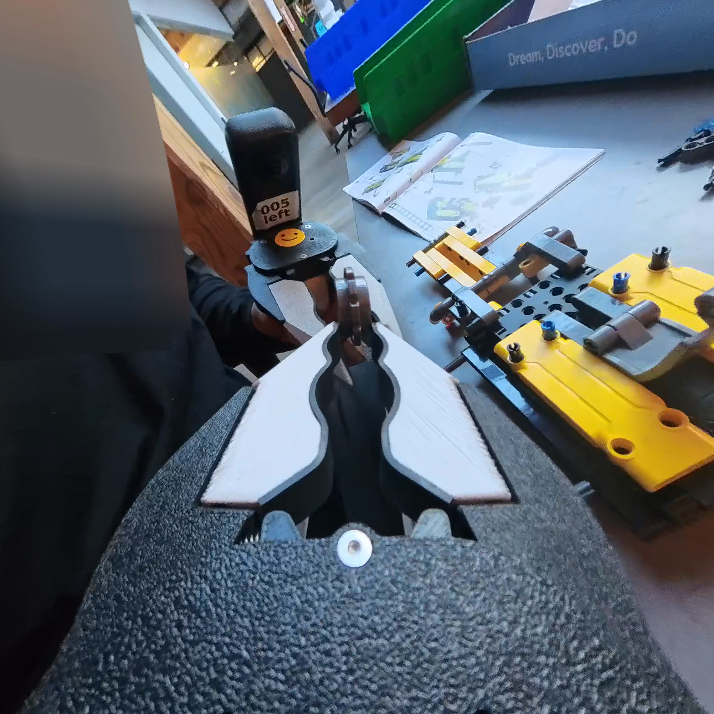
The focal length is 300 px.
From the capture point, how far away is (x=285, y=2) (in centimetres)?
407.6

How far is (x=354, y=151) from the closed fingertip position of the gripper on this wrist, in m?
0.646

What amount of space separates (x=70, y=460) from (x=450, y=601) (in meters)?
0.236

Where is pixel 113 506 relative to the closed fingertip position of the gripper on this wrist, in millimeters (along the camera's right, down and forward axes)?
(-154, 109, 38)

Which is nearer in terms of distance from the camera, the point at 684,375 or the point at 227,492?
the point at 227,492

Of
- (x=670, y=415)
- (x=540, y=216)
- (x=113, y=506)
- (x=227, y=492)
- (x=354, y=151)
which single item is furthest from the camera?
(x=354, y=151)

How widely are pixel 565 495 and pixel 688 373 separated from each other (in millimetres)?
83

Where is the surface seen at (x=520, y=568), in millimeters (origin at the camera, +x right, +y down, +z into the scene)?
(27, 35, 49)

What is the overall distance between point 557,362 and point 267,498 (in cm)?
11.9

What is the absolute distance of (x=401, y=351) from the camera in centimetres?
11.3

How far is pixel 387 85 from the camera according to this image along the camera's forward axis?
45.7 centimetres

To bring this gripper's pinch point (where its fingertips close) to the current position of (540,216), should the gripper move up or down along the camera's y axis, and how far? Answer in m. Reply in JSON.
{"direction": "up", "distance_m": 0.091}

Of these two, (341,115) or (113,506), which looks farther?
(341,115)

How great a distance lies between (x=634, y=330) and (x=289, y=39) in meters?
5.980

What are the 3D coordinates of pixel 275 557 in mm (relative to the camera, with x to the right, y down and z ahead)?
(-14, 34, 50)

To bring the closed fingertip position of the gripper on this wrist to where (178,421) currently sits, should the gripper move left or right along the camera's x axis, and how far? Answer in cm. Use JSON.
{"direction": "left", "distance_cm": 14.8}

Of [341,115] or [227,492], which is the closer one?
[227,492]

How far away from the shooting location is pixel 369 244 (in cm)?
35.6

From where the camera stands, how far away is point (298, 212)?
0.256 meters

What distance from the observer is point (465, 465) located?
71 mm

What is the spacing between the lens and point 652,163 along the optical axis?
0.195 m

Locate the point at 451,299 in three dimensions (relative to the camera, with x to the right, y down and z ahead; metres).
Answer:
(0.056, -0.034, 0.179)

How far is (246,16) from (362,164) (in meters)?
6.771

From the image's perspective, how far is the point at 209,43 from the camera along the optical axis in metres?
4.681

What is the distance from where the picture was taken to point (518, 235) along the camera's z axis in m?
0.225

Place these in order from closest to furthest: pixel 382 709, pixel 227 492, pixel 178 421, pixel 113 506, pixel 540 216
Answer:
pixel 382 709
pixel 227 492
pixel 113 506
pixel 540 216
pixel 178 421
